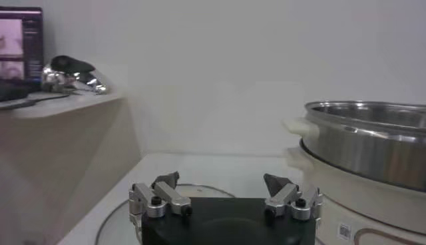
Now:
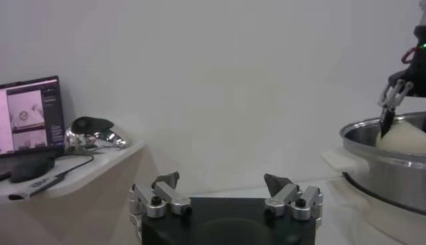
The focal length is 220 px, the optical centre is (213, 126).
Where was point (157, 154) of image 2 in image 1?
[135, 107]
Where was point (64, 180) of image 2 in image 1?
[34, 105]
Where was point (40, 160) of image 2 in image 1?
[14, 86]
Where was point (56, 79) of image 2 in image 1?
[40, 11]
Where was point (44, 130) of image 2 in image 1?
[21, 63]
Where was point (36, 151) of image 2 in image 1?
[10, 81]
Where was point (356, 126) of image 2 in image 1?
[321, 104]
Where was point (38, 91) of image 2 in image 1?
[19, 20]
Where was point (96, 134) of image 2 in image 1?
[76, 75]
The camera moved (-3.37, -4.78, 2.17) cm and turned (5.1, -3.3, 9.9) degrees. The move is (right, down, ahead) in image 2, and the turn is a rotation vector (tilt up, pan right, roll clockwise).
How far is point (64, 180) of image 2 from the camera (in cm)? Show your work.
Same point in image 1: (34, 105)
Lens distortion: small
With the camera's turn undone = (34, 105) rotated by (-5.1, 3.3, -9.9) degrees = (55, 154)
Disparity in y = 154 − 180 = -26 px
Pixels from centre = 154 − 126 = 28 px
Depth = (focal length × move down − pixels from centre × move ahead) / disparity = (220 × (-4.78) − 28 × 2.17) / (-26) = (-1051.6 − 60.76) / (-26) = -1112.36 / (-26) = 42.8 cm
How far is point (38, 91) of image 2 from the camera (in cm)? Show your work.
Same point in image 1: (19, 20)
Lens distortion: small
With the camera's turn undone = (19, 20) rotated by (-5.1, 3.3, -9.9) degrees = (33, 78)
Disparity in y = 78 − 91 = -13 px
Pixels from centre = 78 − 126 = -48 px
Depth = (focal length × move down − pixels from centre × move ahead) / disparity = (220 × (-4.78) − (-48) × 2.17) / (-13) = (-1051.6 − (-104.16)) / (-13) = -947.44 / (-13) = 72.9 cm
